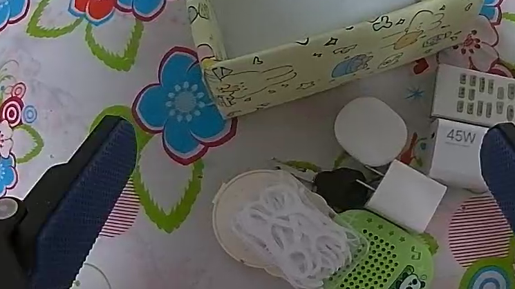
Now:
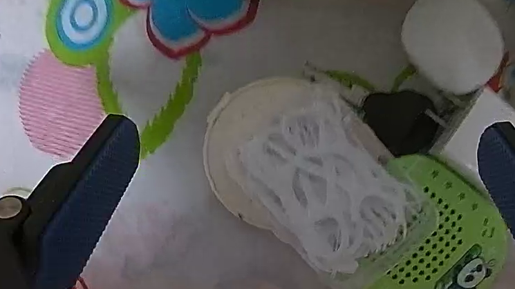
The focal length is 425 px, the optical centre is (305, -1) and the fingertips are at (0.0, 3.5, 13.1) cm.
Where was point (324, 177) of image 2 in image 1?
[291, 228]
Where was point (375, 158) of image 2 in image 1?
[325, 214]
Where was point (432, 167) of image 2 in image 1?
[367, 216]
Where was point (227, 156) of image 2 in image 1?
[227, 223]
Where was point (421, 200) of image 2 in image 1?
[359, 237]
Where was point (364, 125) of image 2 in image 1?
[315, 194]
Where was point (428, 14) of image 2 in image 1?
[350, 117]
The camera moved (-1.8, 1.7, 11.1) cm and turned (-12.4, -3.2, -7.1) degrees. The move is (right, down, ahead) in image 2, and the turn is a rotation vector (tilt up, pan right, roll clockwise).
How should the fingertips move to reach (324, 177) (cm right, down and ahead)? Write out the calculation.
In image 1: (291, 228)
Lens distortion: too large to triangulate
Estimated depth ≈ 16.9 cm
Right of the camera ≈ 0.8 cm
Down from the camera ≈ 7.6 cm
From the fingertips = (right, down, depth) − fingertips = (0.8, 7.6, 16.9) − (0.0, 3.5, 13.1) = (0.8, 4.1, 3.8) cm
Between the fingers? no
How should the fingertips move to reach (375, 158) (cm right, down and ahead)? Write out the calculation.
In image 1: (325, 214)
Lens distortion: too large to triangulate
Estimated depth ≈ 19.1 cm
Right of the camera ≈ 3.3 cm
Down from the camera ≈ 7.6 cm
From the fingertips = (right, down, depth) − fingertips = (3.3, 7.6, 19.1) − (0.0, 3.5, 13.1) = (3.3, 4.1, 6.0) cm
Between the fingers? no
